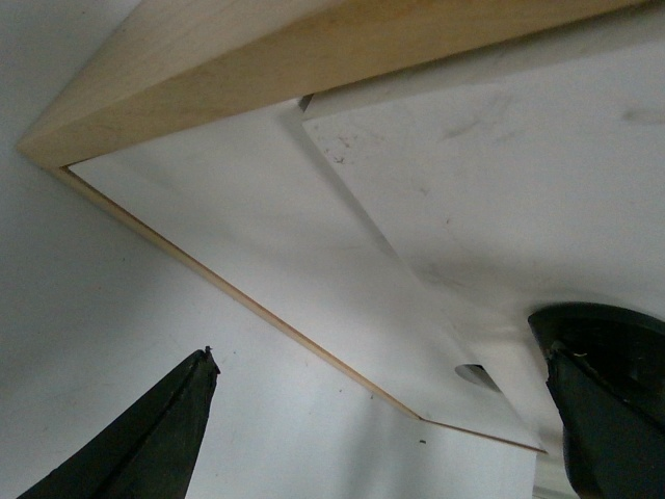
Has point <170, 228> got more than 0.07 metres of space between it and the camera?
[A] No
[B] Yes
[B]
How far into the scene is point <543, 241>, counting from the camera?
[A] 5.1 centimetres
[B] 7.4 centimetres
[B]
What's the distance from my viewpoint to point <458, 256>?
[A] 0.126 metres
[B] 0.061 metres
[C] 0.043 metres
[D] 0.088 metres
[D]
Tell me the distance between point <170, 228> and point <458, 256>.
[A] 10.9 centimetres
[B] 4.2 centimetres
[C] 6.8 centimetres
[A]
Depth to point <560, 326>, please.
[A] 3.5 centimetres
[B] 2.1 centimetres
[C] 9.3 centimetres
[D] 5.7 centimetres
[C]
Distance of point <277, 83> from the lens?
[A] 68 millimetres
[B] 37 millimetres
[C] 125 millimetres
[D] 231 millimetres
[A]
